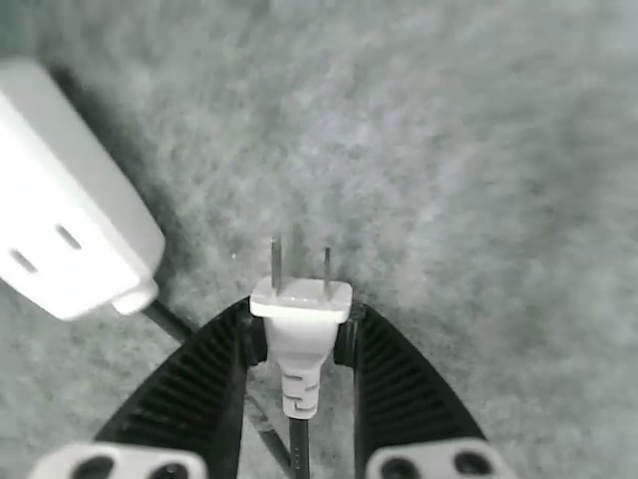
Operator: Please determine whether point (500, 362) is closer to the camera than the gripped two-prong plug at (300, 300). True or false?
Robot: False.
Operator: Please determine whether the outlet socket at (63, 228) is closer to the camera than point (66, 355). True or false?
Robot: True.
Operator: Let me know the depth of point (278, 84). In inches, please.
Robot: It's 4.2 in away.
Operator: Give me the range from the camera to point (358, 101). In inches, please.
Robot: It's roughly 4.2 in from the lens.
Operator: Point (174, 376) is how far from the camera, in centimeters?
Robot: It's 9.4 cm away.
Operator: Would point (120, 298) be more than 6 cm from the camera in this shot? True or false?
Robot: True.
